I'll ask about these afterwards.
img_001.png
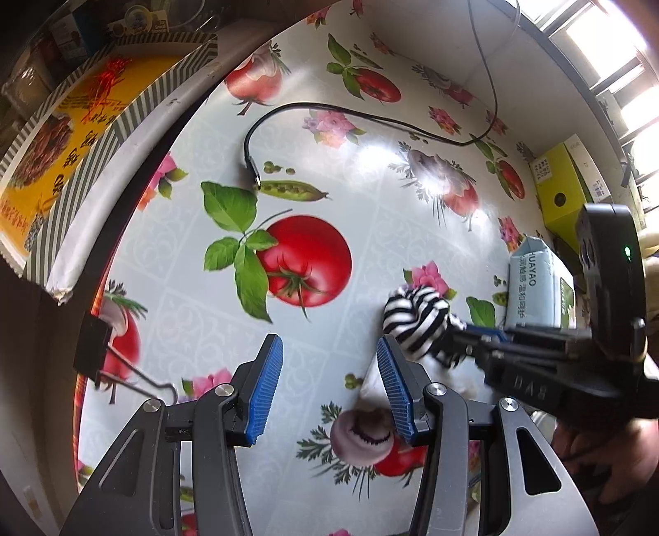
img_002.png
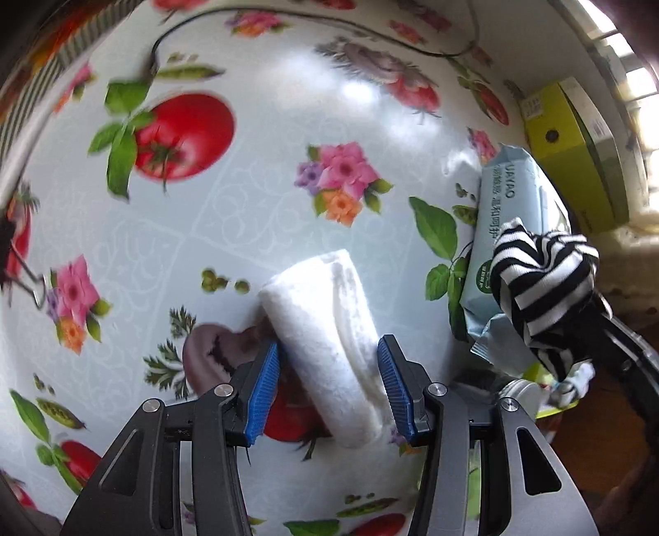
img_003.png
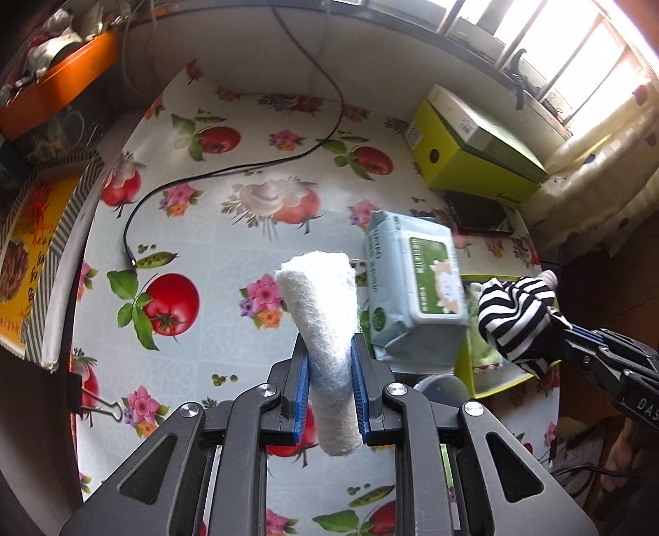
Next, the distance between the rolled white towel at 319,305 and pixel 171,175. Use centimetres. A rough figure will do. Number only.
31

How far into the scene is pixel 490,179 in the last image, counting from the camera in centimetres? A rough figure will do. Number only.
35

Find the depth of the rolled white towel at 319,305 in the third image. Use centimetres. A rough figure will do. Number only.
10

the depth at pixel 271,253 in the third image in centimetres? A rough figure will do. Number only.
27

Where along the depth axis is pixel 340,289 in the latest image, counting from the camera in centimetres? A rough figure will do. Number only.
12

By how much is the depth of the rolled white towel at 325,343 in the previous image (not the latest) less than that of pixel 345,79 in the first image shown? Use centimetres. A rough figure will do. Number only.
13

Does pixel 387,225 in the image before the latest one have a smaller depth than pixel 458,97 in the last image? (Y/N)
Y.

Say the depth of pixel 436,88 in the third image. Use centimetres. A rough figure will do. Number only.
31

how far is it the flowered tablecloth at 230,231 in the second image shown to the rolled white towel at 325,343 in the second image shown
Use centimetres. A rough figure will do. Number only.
7

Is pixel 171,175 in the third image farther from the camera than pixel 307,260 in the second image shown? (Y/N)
Y.

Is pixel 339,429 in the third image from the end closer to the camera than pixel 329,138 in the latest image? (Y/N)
Y.

